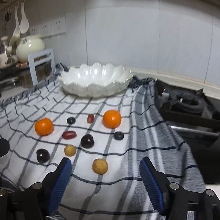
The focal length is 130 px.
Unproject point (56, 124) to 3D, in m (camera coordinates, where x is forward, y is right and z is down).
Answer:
(0.322, -0.137, 0.037)

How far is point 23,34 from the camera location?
1.951ft

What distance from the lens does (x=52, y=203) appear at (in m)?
0.059

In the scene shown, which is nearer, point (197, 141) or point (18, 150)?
point (18, 150)

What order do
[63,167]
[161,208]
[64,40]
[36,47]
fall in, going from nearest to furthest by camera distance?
[161,208] < [63,167] < [36,47] < [64,40]

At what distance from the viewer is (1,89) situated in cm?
62.9

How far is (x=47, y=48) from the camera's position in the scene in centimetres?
63.0

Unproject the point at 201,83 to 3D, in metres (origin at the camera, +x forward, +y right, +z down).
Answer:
(0.525, 0.438, -0.137)

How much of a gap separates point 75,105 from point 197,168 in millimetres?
364

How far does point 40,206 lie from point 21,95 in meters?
0.550

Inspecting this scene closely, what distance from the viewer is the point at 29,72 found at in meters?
0.517

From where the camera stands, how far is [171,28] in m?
0.453

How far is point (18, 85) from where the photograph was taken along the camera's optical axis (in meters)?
0.640

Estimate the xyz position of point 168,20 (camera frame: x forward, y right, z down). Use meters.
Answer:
(0.437, 0.250, -0.392)

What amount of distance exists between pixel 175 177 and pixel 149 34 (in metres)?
0.545

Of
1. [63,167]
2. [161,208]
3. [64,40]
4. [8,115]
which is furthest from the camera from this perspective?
[64,40]

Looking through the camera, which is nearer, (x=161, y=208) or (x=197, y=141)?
(x=161, y=208)

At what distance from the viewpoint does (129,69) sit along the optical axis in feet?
1.704

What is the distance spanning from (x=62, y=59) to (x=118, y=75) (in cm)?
32.5

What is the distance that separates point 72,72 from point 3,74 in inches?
21.66

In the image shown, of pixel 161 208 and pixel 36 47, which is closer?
pixel 161 208

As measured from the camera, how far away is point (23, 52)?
1.605 ft

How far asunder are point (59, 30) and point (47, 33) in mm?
81
